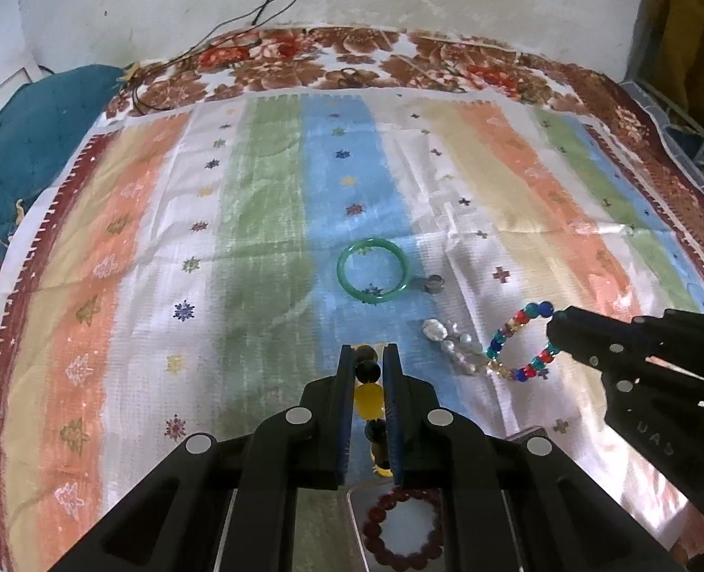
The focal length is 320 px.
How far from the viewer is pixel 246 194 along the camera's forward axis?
38.3 cm

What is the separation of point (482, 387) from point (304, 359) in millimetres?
158

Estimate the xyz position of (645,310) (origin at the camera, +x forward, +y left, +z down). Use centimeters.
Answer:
(30.8, -40.5, 3.8)

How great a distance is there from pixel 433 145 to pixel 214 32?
0.686 m

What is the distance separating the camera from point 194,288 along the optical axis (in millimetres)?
304

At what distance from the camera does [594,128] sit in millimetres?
621

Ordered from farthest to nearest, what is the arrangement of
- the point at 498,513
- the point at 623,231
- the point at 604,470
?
the point at 623,231, the point at 604,470, the point at 498,513

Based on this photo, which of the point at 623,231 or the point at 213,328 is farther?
the point at 623,231

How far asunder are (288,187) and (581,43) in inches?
44.86

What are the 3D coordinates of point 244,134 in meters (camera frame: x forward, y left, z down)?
(0.459, 0.176, -0.243)

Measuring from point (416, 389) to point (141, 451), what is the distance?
0.252m

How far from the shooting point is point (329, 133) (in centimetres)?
46.4

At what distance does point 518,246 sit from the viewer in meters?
0.347

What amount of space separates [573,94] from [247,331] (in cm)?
102.9

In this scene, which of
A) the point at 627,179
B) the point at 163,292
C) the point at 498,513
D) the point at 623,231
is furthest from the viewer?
the point at 627,179

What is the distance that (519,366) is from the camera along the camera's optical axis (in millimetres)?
266

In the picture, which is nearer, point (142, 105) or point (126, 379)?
point (126, 379)

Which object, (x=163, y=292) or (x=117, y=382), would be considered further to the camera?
(x=163, y=292)

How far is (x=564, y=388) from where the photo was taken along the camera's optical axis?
0.821ft

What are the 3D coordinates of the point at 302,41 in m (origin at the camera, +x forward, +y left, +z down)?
(0.652, 0.136, -0.627)

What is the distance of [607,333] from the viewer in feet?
0.389

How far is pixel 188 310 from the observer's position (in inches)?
11.34

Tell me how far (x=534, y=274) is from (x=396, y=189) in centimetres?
20.1
